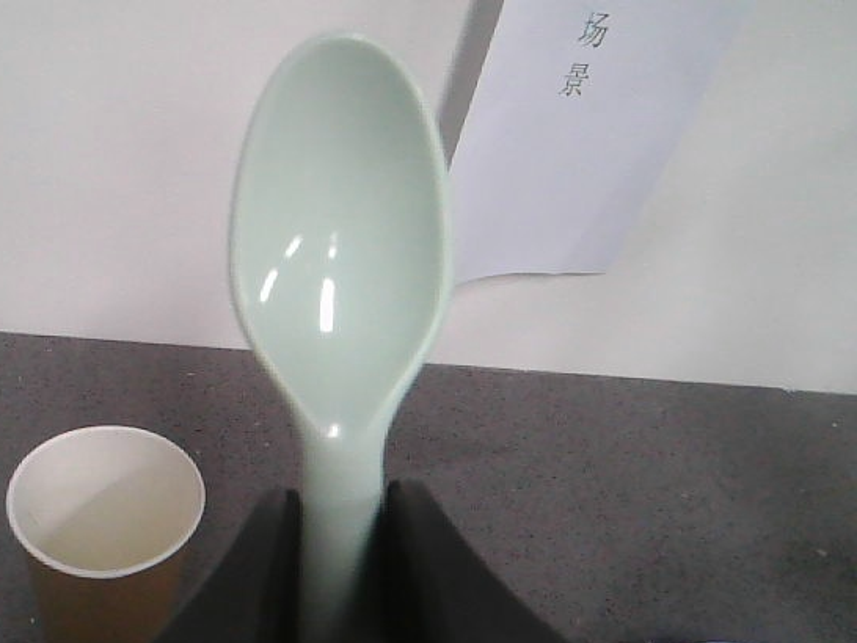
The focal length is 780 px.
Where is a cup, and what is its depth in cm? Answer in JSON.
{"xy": [105, 502], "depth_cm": 41.4}
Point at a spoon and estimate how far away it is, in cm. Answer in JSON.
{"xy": [339, 247], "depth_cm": 12.9}
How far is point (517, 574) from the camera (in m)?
0.538
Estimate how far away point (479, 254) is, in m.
0.593
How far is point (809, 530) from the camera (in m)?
0.627
